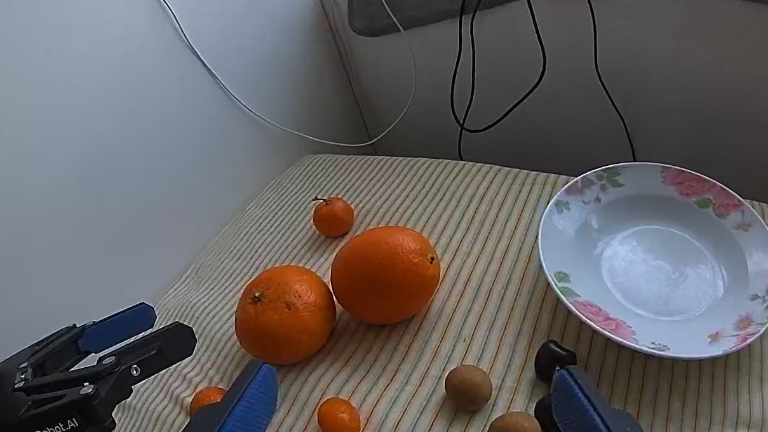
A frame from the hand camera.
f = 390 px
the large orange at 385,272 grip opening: 7 centimeters
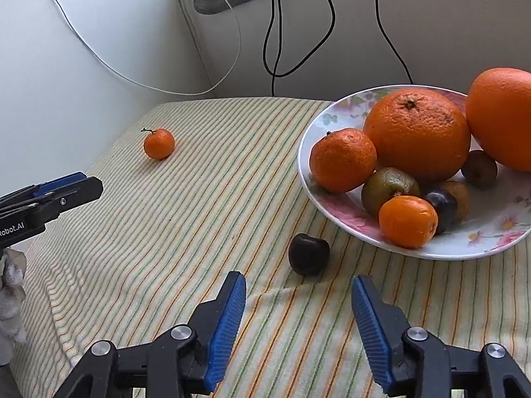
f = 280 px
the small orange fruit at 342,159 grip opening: 4 centimeters
